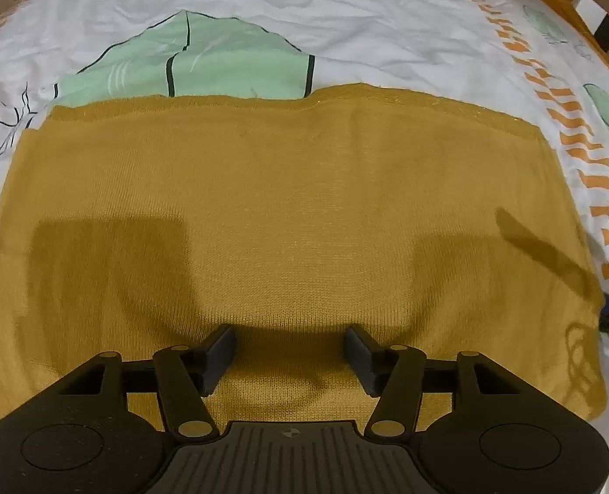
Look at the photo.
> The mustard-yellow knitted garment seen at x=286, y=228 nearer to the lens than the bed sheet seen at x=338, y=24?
yes
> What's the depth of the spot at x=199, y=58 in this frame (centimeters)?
19.0 cm
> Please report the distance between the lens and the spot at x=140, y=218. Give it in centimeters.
15.1 cm
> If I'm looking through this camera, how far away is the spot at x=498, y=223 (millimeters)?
168 mm
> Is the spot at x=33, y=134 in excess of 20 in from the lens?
no
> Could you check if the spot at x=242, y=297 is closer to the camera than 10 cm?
no
